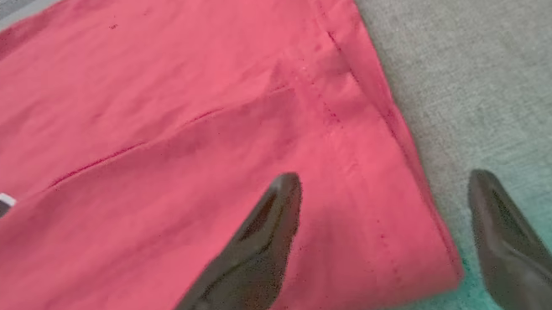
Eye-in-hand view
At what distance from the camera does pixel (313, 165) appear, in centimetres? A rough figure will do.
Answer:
around 12 centimetres
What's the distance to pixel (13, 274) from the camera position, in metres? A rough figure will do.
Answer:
around 0.15 metres
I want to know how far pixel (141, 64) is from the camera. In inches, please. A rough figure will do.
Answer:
around 8 inches
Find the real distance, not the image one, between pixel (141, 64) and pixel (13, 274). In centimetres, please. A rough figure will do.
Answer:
around 9 centimetres
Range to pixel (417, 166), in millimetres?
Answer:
around 111 millimetres
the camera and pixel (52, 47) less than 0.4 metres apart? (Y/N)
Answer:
Y
